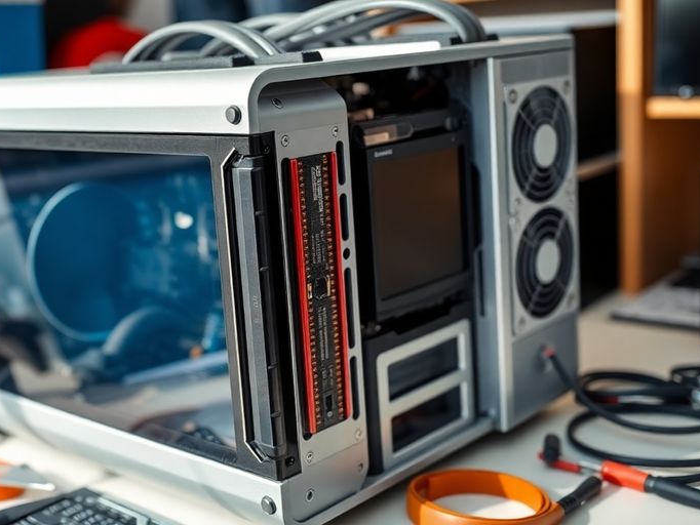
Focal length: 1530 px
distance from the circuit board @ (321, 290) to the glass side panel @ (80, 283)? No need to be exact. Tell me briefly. About 0.5 m.
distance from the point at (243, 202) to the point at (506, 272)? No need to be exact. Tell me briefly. About 0.3 m.
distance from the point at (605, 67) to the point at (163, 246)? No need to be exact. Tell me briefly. About 0.6 m.
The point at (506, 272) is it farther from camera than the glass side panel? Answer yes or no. no
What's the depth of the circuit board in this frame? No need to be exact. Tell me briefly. Its depth is about 1.2 m.
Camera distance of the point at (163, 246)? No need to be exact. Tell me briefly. 1.6 m, roughly.
